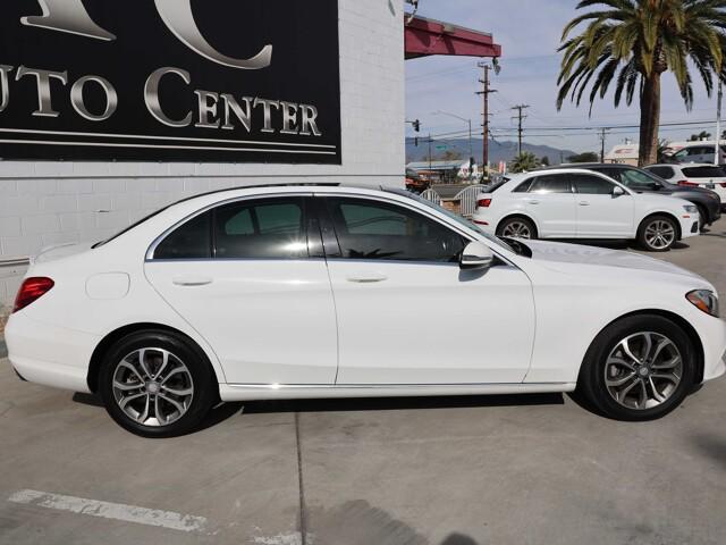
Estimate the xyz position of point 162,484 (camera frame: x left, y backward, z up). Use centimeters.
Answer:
(109, -333, -115)

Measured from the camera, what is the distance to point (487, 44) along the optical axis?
16.2 meters

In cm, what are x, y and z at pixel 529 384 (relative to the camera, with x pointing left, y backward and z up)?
(-105, -385, -70)

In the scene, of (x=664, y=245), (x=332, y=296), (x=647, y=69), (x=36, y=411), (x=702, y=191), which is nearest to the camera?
(x=332, y=296)

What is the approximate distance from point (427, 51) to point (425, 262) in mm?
12238

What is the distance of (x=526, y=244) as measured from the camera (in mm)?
4578

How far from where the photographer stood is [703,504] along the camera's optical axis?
119 inches

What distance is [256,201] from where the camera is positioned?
398 cm

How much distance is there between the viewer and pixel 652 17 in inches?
711

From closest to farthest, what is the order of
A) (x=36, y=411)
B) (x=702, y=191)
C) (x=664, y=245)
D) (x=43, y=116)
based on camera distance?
(x=36, y=411), (x=43, y=116), (x=664, y=245), (x=702, y=191)

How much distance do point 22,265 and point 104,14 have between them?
318 cm

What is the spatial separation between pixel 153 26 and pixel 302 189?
5.35 m

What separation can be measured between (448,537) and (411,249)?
1702 mm

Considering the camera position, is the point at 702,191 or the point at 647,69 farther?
the point at 647,69

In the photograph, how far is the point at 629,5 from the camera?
18750 mm

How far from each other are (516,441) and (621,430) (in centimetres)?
69

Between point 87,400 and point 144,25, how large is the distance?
538 centimetres

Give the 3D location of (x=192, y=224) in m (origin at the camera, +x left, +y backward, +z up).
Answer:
(1.08, -3.87, 0.30)

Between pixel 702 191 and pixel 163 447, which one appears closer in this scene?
pixel 163 447

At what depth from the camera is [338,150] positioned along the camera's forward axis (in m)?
11.0

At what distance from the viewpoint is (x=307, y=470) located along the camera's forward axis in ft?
11.3

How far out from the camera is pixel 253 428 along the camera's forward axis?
4012mm

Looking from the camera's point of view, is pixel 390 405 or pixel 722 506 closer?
pixel 722 506
